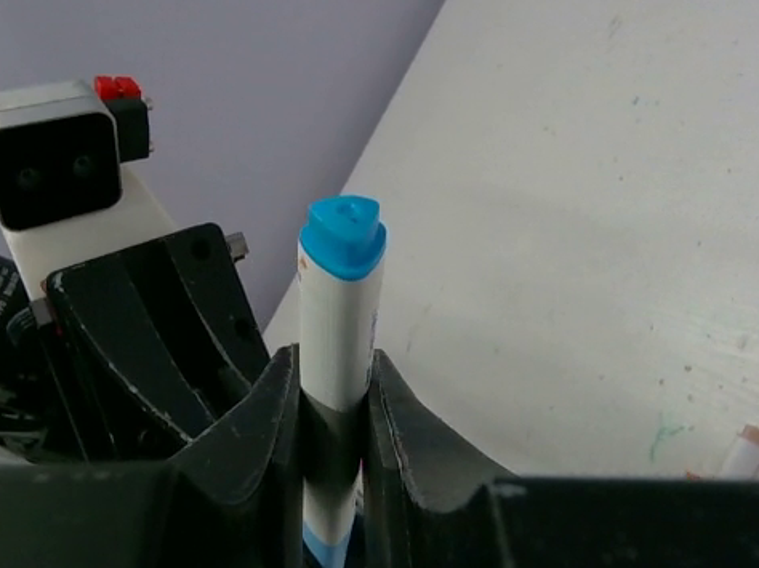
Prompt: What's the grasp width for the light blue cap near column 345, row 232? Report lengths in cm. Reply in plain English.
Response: The width of the light blue cap near column 345, row 232 is 1.2 cm.

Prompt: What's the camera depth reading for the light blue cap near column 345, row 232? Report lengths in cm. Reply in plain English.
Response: From where the picture was taken, the light blue cap near column 345, row 232 is about 8.9 cm away.

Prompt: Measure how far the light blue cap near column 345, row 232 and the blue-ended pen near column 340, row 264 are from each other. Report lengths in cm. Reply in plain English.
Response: A straight line from the light blue cap near column 345, row 232 to the blue-ended pen near column 340, row 264 would be 0.5 cm long.

